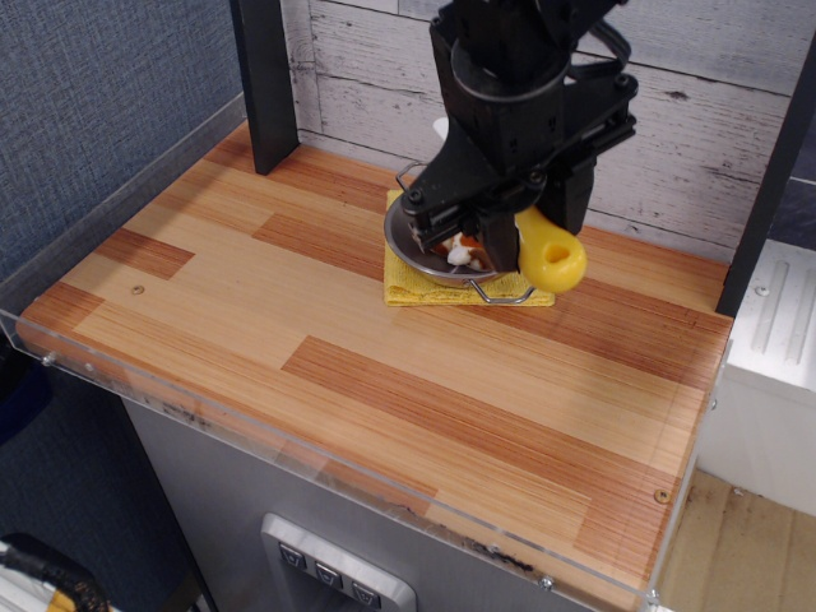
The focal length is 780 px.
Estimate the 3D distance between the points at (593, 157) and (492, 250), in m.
0.05
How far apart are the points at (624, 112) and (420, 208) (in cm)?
9.8
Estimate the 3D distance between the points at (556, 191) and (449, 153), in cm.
5.9
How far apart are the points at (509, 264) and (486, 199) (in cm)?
4.4
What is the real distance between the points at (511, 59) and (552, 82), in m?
0.02
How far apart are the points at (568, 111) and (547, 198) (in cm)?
5.5
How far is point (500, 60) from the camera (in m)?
0.25
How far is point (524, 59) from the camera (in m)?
0.24
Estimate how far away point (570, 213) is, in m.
0.33
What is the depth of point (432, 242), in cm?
31.2
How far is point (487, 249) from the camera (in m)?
0.32
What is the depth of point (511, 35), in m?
0.23
